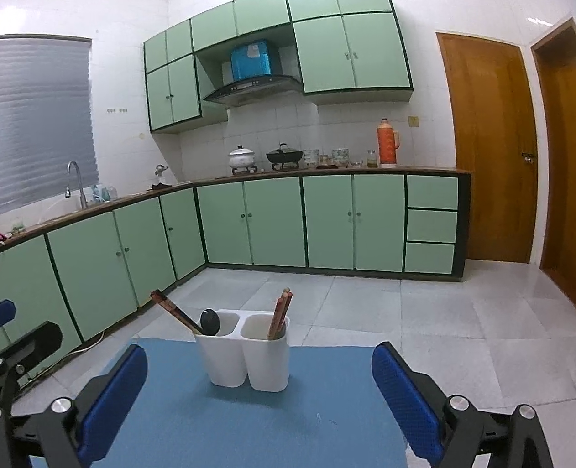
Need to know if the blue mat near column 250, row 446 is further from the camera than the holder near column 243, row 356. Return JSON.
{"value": false}
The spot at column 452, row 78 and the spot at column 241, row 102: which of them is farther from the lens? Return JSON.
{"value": "spot at column 241, row 102"}
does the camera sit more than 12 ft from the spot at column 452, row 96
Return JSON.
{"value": false}
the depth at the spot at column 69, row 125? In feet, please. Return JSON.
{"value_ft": 5.0}
